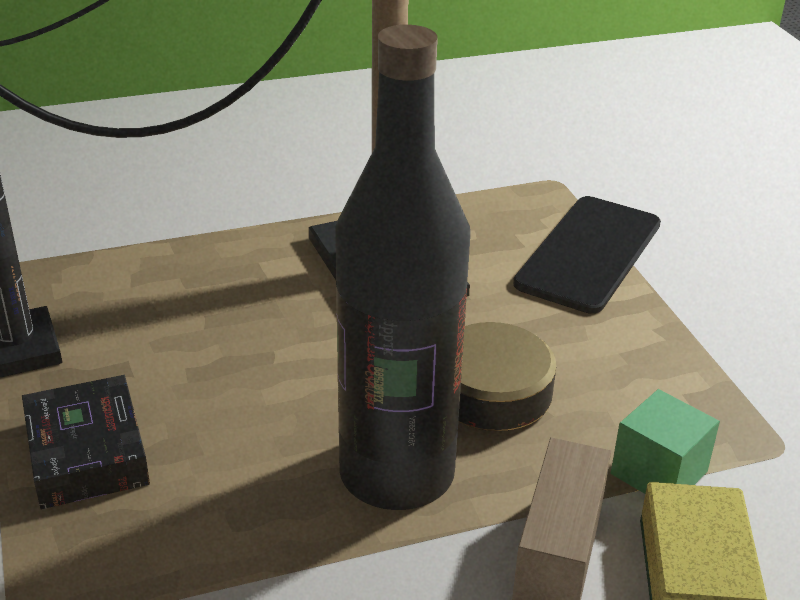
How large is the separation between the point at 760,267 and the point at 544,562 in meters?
0.421

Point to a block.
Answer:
(664, 443)

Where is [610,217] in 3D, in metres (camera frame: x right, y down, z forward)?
(0.181, -0.071, 1.001)

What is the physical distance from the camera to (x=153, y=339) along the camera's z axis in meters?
0.866

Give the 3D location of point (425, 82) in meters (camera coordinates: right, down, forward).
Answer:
(0.013, -0.110, 0.587)

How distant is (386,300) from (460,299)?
0.048 meters

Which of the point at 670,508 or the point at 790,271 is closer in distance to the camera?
the point at 670,508

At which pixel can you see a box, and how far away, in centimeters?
[84, 441], 73.8 centimeters

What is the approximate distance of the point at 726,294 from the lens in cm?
92.7

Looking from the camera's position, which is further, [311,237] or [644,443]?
[311,237]

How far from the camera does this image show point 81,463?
722 millimetres

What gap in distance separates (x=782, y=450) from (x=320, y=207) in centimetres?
44.5

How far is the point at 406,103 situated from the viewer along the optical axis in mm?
590

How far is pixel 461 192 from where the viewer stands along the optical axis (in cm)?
104.6

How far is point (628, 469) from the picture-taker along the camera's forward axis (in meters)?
0.747

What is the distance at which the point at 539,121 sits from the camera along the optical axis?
3.805ft

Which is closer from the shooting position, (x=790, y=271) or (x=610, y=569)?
(x=610, y=569)

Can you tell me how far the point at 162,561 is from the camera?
69.4 centimetres

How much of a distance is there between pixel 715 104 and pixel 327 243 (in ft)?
1.590
